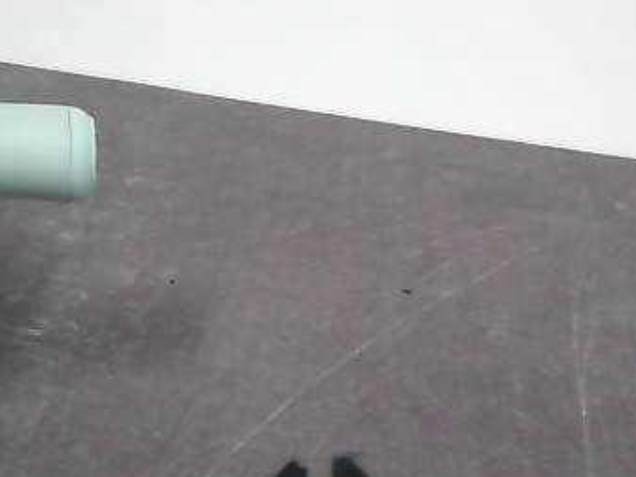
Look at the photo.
Q: Tell me how far into the scene pixel 612,262 sits, measured from the camera.
(A) 1.788 metres (B) 0.545 metres (C) 0.810 metres (D) 1.203 metres
A: (B)
Q: Give me the depth of pixel 212,332.
(A) 0.675 metres (B) 1.132 metres (C) 1.900 metres (D) 0.402 metres
A: (D)
Q: How much distance lies between pixel 212,332 and pixel 330,53, point to point?
(A) 0.370 metres (B) 0.105 metres (C) 0.197 metres
A: (A)
Q: How far does the camera sit from pixel 330,53?
(A) 0.392 metres (B) 0.710 metres (C) 0.216 metres
A: (B)
